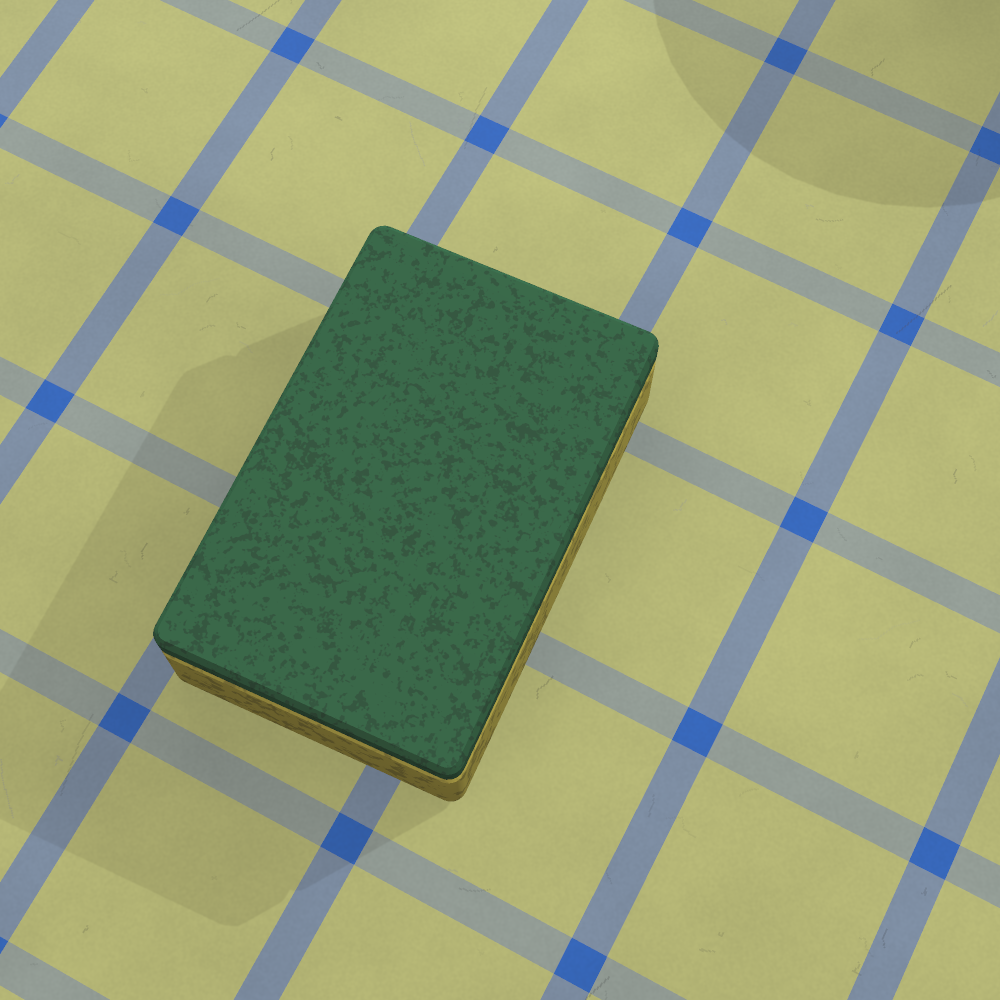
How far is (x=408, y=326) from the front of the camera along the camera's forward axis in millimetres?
328

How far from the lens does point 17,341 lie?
1.169ft

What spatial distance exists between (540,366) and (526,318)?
0.010 metres

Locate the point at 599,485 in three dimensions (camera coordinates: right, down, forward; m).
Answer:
(0.018, -0.003, 0.326)

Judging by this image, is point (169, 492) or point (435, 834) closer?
point (435, 834)

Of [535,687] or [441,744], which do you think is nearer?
[441,744]

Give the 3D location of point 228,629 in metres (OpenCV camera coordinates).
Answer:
(-0.047, 0.023, 0.307)

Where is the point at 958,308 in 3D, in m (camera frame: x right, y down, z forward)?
(0.093, -0.039, 0.359)

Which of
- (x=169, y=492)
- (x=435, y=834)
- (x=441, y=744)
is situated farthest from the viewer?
(x=169, y=492)

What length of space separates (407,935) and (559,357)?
0.355ft

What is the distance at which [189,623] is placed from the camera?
308 mm

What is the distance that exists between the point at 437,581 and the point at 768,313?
3.81 inches

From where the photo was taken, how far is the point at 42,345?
35.6 centimetres

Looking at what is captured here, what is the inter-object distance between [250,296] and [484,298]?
5.6cm

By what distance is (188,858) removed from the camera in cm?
31.9

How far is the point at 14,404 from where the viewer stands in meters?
0.351

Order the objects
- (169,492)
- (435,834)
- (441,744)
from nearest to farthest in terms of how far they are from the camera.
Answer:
(441,744)
(435,834)
(169,492)

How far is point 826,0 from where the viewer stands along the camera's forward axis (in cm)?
38.6

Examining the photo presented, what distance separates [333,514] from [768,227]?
11.6 cm

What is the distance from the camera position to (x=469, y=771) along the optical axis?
0.313 m

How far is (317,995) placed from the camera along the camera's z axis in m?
0.311

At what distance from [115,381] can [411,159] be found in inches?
3.06
